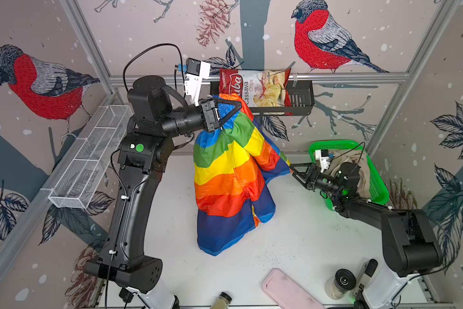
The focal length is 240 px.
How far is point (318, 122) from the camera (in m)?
1.171
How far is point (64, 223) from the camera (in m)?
0.739
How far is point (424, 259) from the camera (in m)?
0.487
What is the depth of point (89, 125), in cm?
84.5
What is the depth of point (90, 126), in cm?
83.8
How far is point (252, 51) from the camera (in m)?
0.924
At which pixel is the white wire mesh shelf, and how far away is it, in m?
(76, 187), 0.712 m
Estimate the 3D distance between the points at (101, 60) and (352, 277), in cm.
116.6
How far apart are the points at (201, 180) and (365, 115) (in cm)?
86.3
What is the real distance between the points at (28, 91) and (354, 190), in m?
0.981
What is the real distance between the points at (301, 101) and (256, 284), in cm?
72.8
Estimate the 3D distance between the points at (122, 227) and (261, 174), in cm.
41.3
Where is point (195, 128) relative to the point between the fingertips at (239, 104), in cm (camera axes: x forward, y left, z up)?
-4.3, 9.5, -6.5
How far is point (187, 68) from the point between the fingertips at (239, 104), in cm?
13.7
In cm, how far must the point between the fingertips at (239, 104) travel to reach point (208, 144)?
13.8
